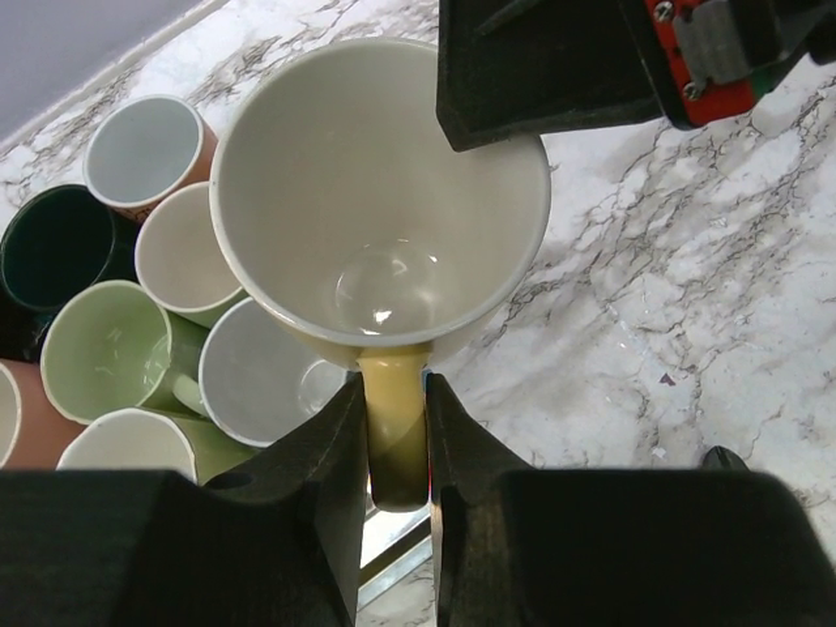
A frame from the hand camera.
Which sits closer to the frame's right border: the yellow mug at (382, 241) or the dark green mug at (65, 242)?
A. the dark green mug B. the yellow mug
B
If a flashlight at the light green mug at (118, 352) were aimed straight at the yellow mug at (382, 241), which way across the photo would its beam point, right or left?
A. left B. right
B
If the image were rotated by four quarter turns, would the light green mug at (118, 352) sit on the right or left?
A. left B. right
A
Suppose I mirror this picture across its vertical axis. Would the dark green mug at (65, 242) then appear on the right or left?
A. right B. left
A
